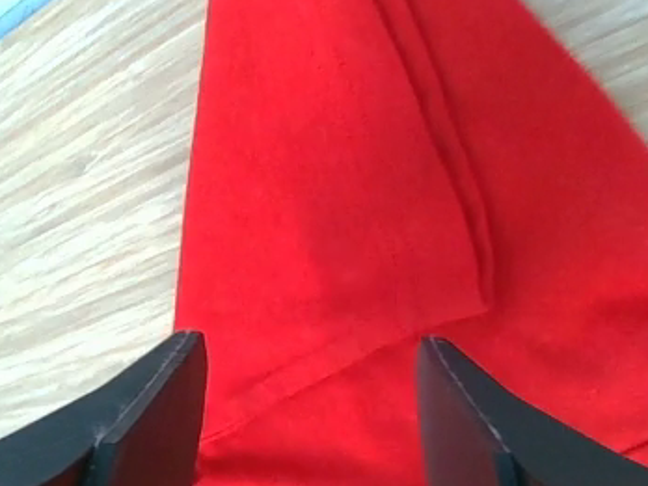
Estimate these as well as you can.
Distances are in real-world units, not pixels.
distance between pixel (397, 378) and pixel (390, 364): 4 millimetres
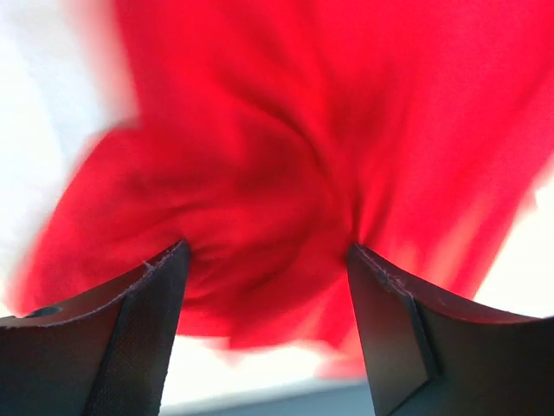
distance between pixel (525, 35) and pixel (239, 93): 107 millimetres
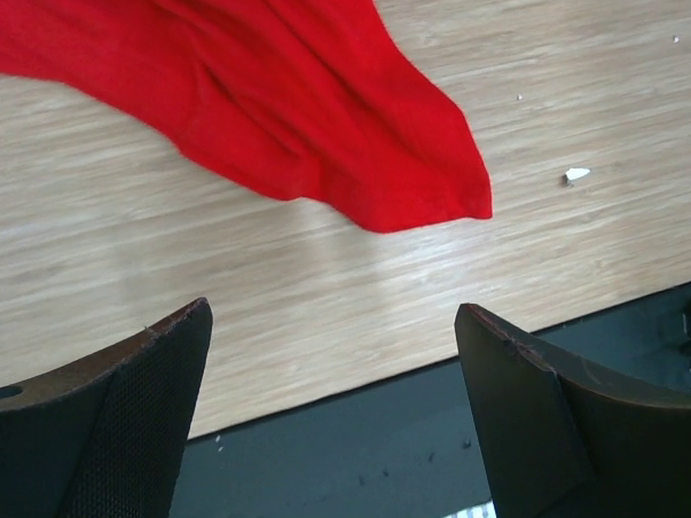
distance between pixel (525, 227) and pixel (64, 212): 261 millimetres
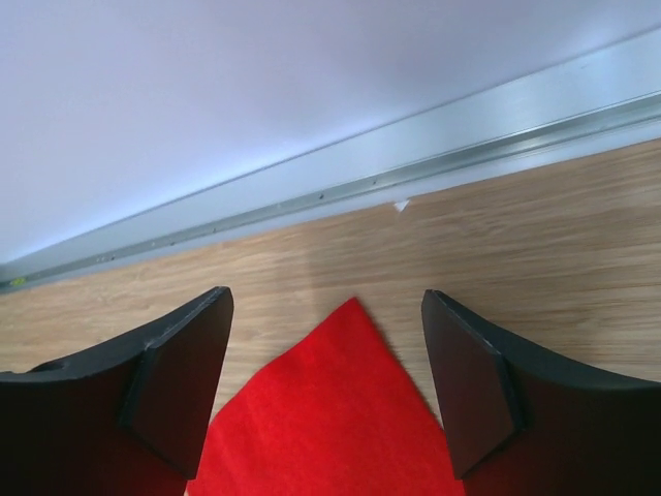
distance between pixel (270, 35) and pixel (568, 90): 95 millimetres
